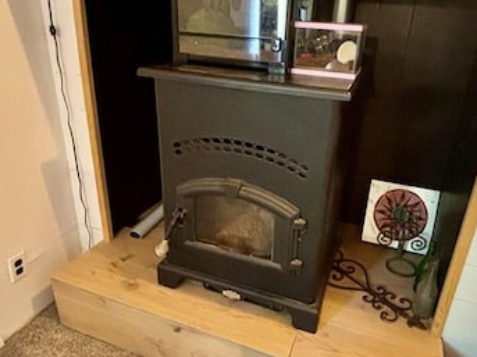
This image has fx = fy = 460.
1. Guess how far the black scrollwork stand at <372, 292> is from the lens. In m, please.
~1.72 metres.
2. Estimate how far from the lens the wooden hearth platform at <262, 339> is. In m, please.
~1.51 metres.
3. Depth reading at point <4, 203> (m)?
~1.65 metres.
